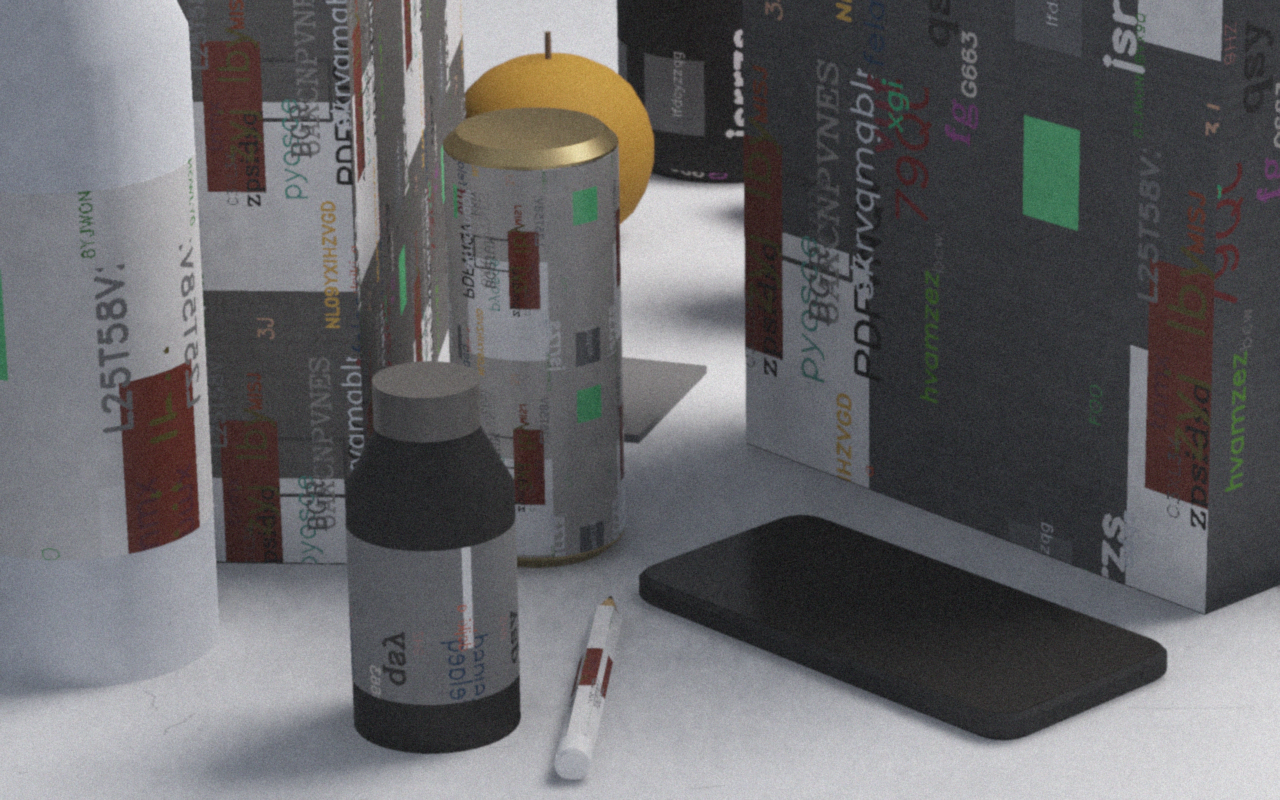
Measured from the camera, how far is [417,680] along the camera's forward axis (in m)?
1.27

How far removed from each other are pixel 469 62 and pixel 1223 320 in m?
0.67

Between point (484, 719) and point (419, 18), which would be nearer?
point (484, 719)

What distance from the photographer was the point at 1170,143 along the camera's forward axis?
133.0cm

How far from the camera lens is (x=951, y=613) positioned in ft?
4.43

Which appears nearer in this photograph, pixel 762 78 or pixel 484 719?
pixel 484 719

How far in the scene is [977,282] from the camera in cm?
140.6

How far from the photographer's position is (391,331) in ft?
4.80

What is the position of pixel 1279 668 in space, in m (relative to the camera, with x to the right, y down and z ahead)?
(0.185, 0.078, 1.329)

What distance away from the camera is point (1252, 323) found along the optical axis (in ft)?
4.42

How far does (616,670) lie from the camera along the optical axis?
1.33m

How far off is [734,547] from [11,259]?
9.84 inches

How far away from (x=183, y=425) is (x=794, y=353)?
0.24m

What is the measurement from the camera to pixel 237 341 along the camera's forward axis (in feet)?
4.57

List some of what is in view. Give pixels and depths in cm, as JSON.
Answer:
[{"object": "bottle", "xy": [432, 568], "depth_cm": 126.3}, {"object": "can", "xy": [542, 317], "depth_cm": 137.9}]

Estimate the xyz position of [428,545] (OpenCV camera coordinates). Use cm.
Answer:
(-5.8, 4.0, 126.1)

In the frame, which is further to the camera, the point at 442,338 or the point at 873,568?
the point at 442,338

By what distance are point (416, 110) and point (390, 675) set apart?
0.983ft
